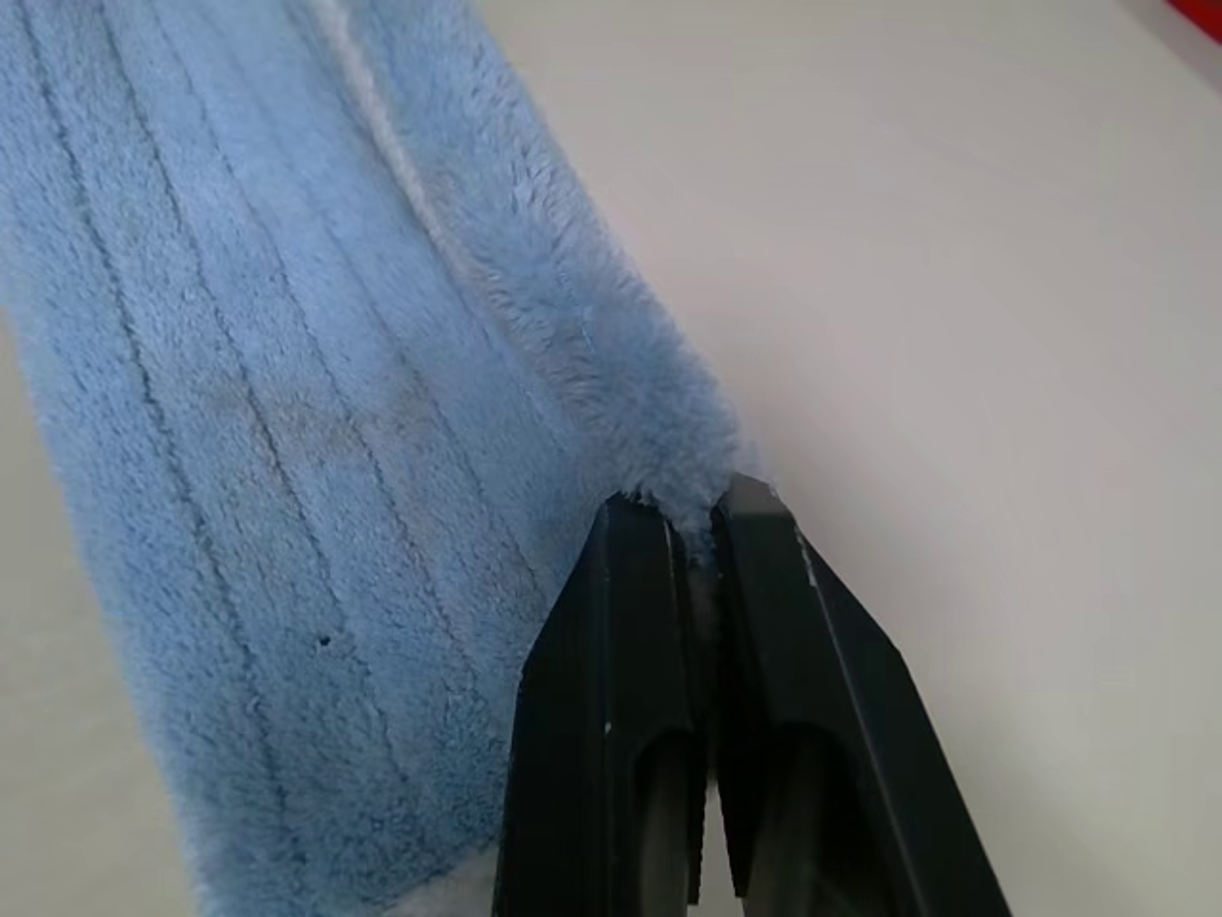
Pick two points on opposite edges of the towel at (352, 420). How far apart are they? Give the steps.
Actual size ≈ 7.7 cm
Edges: (71, 511), (669, 319)
Size in pixels = √((669 − 71)² + (511 − 319)²) = 628 px
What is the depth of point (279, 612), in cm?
8.8
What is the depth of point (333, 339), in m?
0.11
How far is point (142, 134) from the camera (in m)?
0.12
